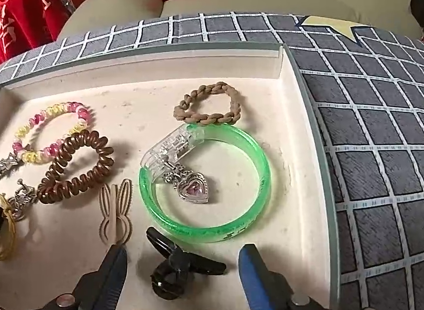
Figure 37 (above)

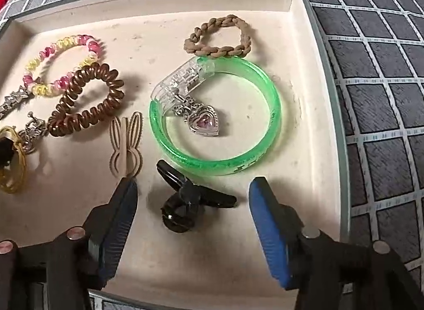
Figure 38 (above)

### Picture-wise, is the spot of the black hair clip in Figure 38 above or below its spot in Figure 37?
above

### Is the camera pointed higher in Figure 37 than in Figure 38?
yes

